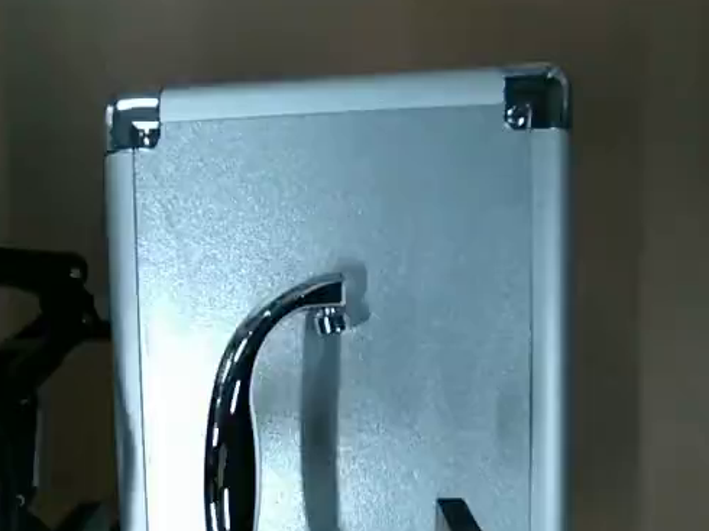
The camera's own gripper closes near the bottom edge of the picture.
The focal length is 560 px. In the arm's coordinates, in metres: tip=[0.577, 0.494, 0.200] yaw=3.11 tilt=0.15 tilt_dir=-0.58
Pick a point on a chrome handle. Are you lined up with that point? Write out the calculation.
Chrome handle: pixel (233, 491)
Where the gripper would land: (297, 462)
Offset right in the picture ≈ -0.013 m
Offset up in the picture ≈ 0.003 m
Picture right, in the arm's axes = (cos(yaw), sin(yaw)) = (cos(3.11), sin(3.11)) = (-1.000, 0.032)
Picture up, in the arm's axes = (-sin(yaw), cos(yaw)) = (-0.032, -1.000)
Move = offset right × picture right + offset up × picture up = -0.013 × (-1.000, 0.032) + 0.003 × (-0.032, -1.000) = (0.013, -0.003) m
New position = tip + move = (0.577, 0.494) + (0.013, -0.003) = (0.590, 0.491) m
Length of the move = √(0.013² + (-0.003)²) = 0.013 m
Lined up (within 0.02 m)? 0.013 < 0.02, so yes
